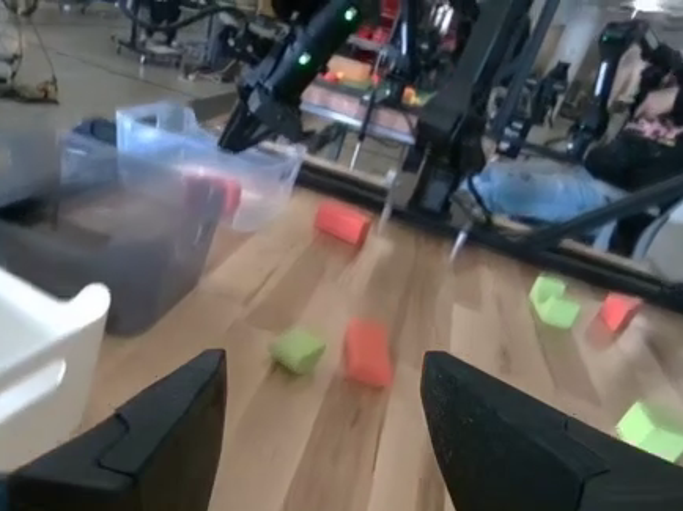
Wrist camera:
**Question:** What's the approach-axis offset to the red block @ (x=365, y=343) from the fingertips? Use cm. Number only.
**Answer:** 27.1

**Question:** Along the approach axis, how far is the green block @ (x=299, y=346) ahead of the jaws? Use cm. Number only.
**Answer:** 24.2

**Question:** Test item: indicate whether the red block @ (x=365, y=343) is located left or right of the gripper.
**Answer:** right

